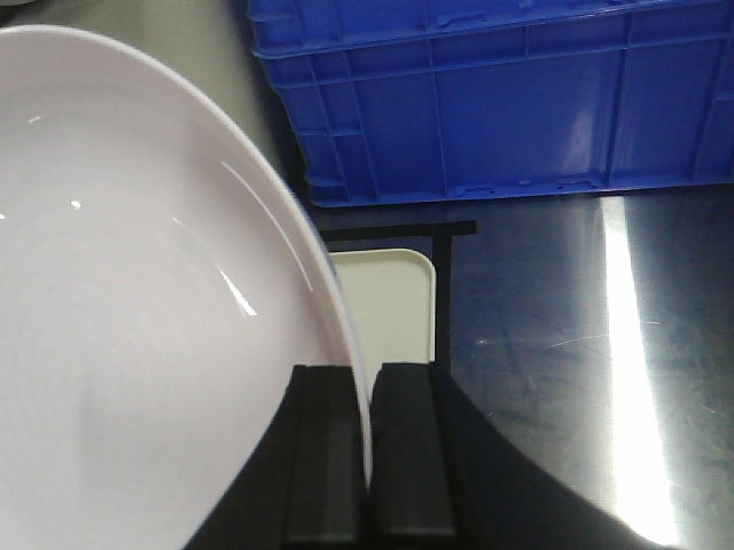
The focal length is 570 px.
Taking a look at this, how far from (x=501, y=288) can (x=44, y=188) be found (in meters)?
0.343

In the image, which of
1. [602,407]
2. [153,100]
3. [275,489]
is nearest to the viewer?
[275,489]

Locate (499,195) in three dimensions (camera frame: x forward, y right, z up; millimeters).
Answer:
(501, 118, 54)

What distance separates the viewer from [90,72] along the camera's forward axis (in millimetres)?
145

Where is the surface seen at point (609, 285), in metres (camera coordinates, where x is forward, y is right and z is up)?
(0.423, 0.181, -0.022)

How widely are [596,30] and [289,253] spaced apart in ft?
1.132

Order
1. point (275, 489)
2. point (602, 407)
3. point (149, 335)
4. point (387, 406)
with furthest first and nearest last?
point (602, 407)
point (149, 335)
point (387, 406)
point (275, 489)

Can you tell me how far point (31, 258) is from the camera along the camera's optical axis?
17.0 centimetres

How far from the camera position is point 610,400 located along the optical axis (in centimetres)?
36.4

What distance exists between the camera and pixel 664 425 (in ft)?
1.138

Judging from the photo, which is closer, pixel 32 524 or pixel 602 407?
pixel 32 524

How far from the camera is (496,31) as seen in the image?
0.403 metres

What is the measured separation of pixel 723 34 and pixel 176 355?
1.319 ft

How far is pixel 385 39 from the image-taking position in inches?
16.37

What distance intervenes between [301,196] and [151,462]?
42.6 centimetres

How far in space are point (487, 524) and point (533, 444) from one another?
0.316 meters

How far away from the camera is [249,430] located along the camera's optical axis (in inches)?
6.04

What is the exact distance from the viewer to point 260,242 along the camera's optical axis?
14.8 centimetres

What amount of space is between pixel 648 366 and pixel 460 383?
0.400ft

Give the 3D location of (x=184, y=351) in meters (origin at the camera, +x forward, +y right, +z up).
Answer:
(0.162, -0.051, -0.027)

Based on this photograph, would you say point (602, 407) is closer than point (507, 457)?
No

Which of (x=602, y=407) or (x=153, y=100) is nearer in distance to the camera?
(x=153, y=100)

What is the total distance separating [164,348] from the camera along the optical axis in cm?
16.4
